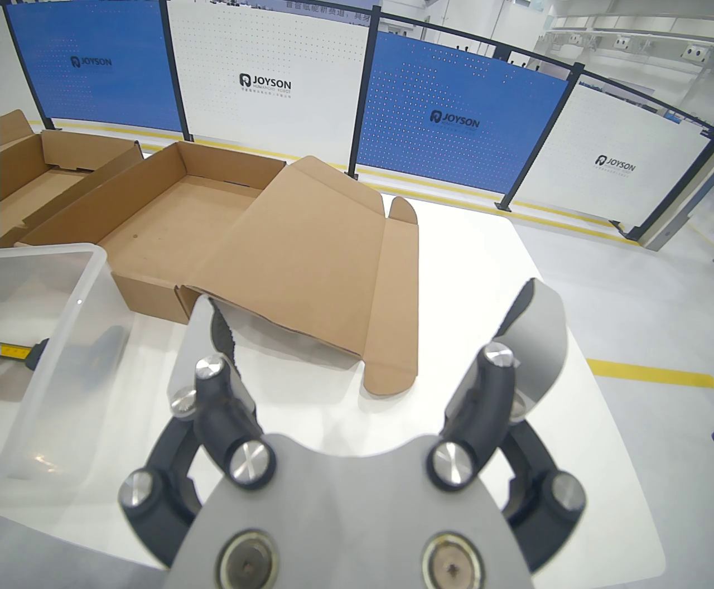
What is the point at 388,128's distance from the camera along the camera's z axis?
2.16 meters

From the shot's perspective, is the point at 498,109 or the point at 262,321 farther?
the point at 498,109

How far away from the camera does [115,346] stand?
0.27 metres

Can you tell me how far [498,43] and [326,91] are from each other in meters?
1.29

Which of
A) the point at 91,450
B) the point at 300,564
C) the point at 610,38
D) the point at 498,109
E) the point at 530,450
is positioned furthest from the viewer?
the point at 610,38

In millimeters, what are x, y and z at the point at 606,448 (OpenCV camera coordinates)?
(282, 186, 277)

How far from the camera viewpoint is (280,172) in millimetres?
447

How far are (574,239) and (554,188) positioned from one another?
48.5 cm

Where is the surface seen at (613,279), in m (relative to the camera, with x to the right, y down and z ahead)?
(1.915, -0.030, 1.887)

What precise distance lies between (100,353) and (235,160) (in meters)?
0.38

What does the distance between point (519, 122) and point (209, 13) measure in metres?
2.38

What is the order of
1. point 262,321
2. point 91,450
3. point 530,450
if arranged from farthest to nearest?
point 262,321, point 91,450, point 530,450

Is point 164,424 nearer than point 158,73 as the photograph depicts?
Yes

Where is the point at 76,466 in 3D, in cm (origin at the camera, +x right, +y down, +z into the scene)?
(-23.4, 15.4, 19.9)

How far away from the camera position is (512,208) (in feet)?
7.98

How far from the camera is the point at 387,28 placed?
177.7 cm

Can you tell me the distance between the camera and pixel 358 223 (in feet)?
1.51

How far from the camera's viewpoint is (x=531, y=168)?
7.273ft

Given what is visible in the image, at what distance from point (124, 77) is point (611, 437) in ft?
10.99

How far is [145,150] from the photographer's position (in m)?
2.13

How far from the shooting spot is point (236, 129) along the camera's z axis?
7.433 feet

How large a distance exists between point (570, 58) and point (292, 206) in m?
3.45

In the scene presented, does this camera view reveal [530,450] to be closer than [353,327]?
Yes
